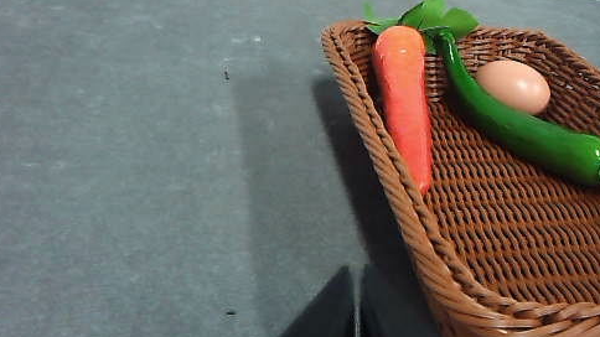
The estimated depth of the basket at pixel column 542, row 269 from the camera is 30.1 centimeters.
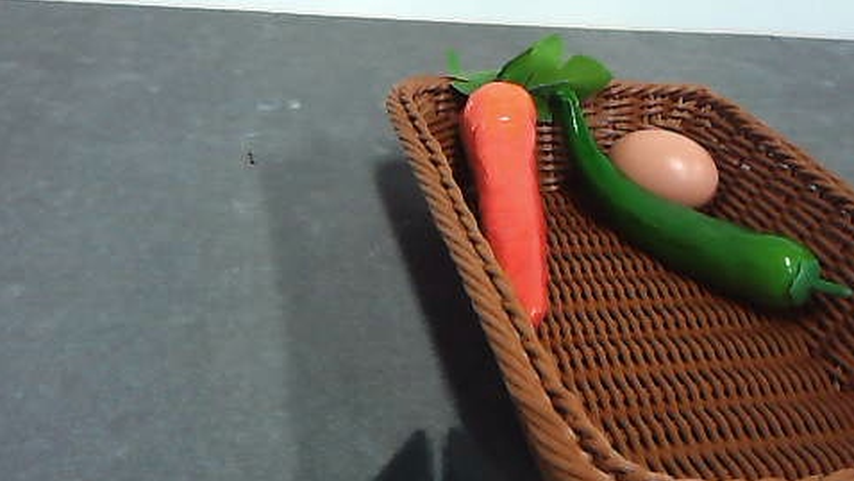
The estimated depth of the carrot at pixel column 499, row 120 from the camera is 39.3 centimeters.
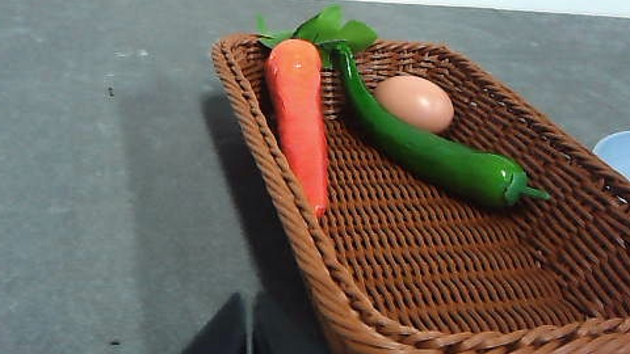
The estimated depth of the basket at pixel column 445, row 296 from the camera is 30.1 centimeters.
